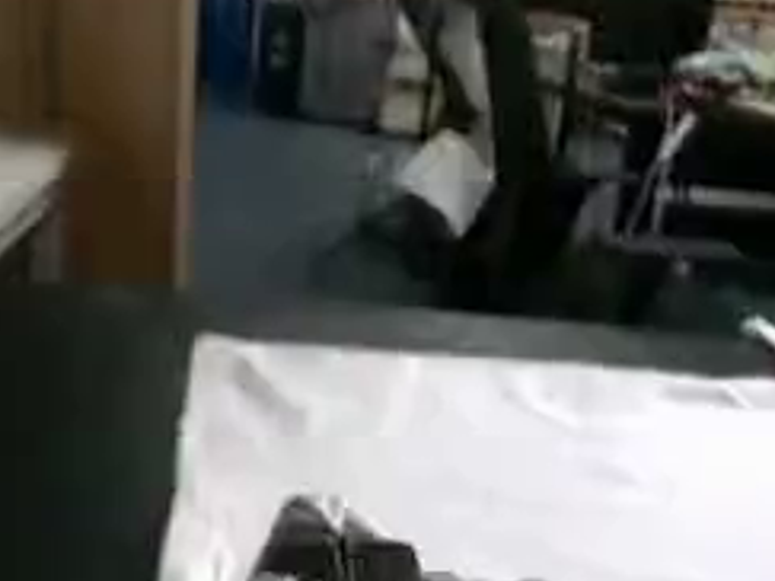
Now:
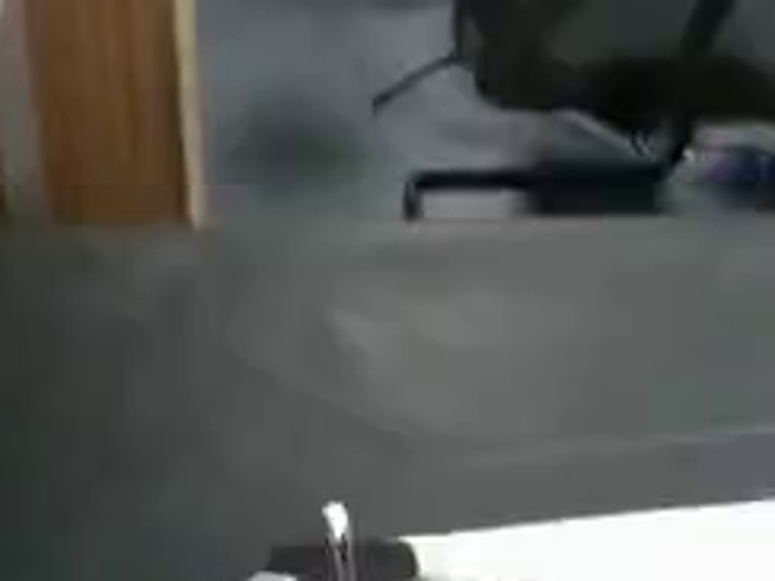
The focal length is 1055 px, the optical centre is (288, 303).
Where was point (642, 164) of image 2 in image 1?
hidden
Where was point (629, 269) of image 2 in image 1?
[421, 329]
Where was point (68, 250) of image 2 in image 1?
[56, 288]
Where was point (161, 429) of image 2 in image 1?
[88, 358]
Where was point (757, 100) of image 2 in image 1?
hidden
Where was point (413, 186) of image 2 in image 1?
hidden
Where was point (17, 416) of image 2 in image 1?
[2, 345]
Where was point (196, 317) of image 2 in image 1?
[127, 321]
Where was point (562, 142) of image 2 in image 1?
hidden
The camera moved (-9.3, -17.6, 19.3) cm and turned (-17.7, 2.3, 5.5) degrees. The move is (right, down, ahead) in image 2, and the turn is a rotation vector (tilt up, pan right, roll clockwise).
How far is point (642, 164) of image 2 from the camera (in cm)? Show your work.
Match in image 1: hidden, so can't triangulate
Estimated depth ≈ 215.5 cm
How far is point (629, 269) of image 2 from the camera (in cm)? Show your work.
Match in image 1: (421, 329)
Lens distortion: small
Corrected for the turn = (421, 329) rotated by (17.7, -2.3, -5.5) degrees = (368, -16)
Disparity in y = -16 − 269 = -285 px
Pixels from centre = -16 − 303 = -319 px
Depth = (focal length × move down − pixels from centre × move ahead) / disparity = (1055 × (-17.6) − (-319) × 19.3) / (-285) = (-18568 − (-6156.7)) / (-285) = -12411.3 / (-285) = 43.5 cm
